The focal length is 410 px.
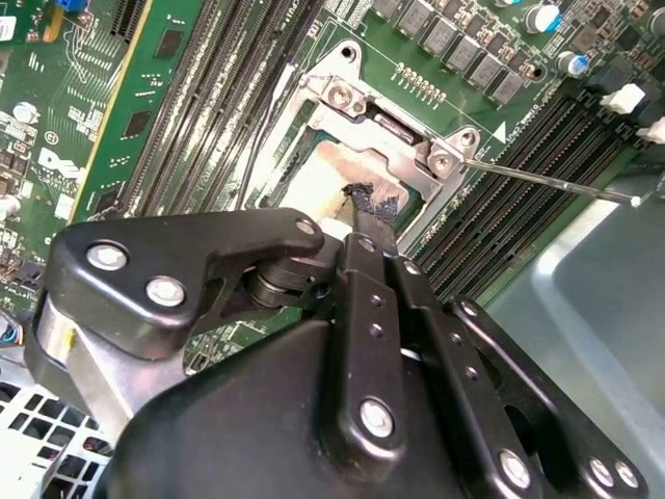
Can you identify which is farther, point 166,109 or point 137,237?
point 166,109

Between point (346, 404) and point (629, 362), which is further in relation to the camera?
point (629, 362)

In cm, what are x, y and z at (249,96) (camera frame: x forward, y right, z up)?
(15.1, -3.0, 5.5)

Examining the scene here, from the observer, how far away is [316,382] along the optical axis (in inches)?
2.89

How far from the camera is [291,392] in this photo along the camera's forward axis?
0.224ft

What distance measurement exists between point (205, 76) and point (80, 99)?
50mm

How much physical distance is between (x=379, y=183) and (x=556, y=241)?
8.6cm

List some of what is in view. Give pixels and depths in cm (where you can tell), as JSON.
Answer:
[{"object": "thin wire locking lever", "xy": [533, 177]}, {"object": "cpu cover", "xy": [400, 140], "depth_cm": 15.6}]

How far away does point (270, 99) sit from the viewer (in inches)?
5.98

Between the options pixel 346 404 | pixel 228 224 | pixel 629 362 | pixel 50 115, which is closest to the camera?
pixel 346 404

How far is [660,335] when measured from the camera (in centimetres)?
13.0

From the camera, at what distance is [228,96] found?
0.150 m

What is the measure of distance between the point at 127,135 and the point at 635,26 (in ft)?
0.587

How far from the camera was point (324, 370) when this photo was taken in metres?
0.076

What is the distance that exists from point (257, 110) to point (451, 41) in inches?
2.87

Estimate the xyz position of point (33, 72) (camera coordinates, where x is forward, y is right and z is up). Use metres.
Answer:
(0.149, -0.108, 0.064)

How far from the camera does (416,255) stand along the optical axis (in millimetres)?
185

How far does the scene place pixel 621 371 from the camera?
134 millimetres
